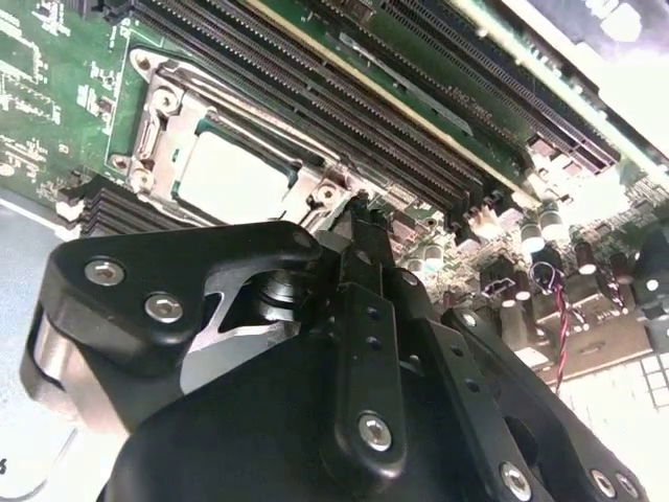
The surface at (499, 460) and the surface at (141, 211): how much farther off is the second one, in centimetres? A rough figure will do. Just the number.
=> 14
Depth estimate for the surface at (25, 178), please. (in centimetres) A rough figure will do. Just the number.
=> 21
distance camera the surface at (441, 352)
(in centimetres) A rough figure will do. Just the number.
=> 9
